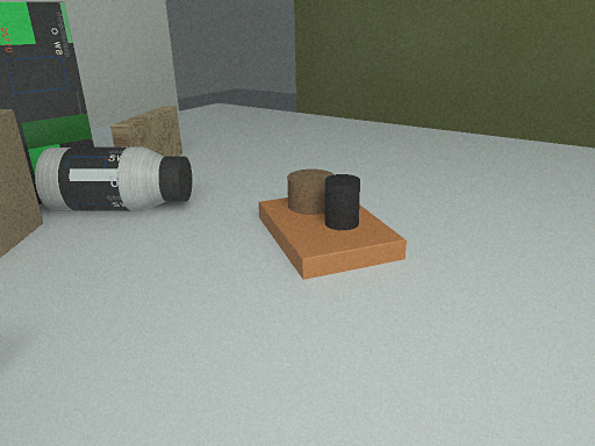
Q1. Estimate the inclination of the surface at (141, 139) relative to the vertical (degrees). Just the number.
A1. 0

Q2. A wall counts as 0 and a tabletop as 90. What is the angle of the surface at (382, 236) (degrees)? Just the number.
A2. 90

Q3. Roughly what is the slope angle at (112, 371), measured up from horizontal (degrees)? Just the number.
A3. 0

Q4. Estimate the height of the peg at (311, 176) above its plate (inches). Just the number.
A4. 0.7

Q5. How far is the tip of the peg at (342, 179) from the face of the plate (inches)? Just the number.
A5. 1.0

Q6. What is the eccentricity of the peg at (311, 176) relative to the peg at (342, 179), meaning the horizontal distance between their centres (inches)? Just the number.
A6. 1.3

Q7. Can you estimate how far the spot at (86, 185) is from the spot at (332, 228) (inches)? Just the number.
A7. 6.3

